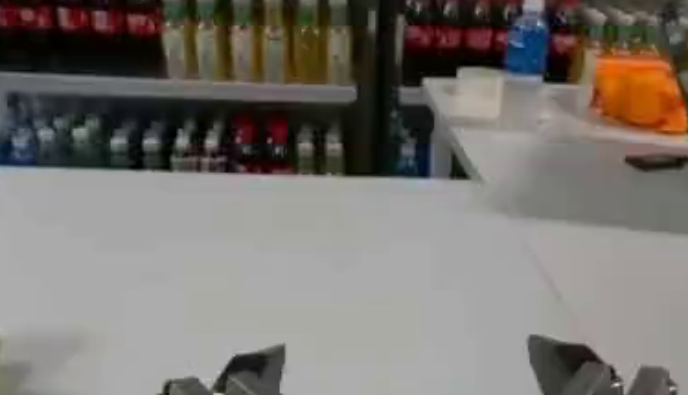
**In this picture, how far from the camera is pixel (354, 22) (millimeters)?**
about 1423 mm

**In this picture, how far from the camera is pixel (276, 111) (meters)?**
about 1.636 m

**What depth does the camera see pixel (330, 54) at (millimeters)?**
about 1427 mm

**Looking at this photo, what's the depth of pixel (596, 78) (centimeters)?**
about 109.4 cm

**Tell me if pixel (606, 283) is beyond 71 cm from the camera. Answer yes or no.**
no

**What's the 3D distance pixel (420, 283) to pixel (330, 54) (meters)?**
about 0.986 m

